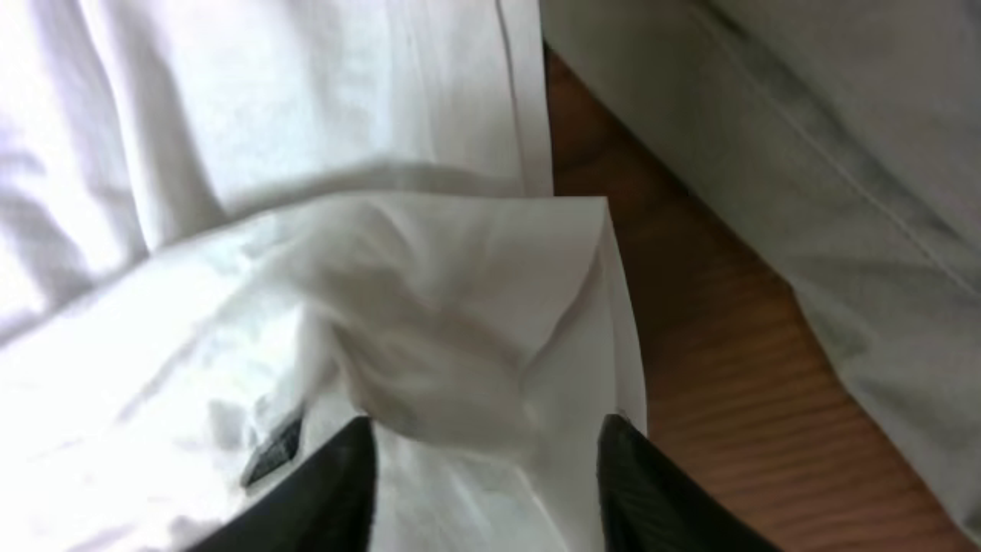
Q1. Which side of the fingers is the cloth at pixel (799, 101) on, and how far over? A rough figure will do.
A1. right 8 centimetres

Q2. Is the cloth at pixel (799, 101) still farther away than 3 centimetres along the line the tool tip is pointing? Write 1 for yes and 0 for no.
A2. 1

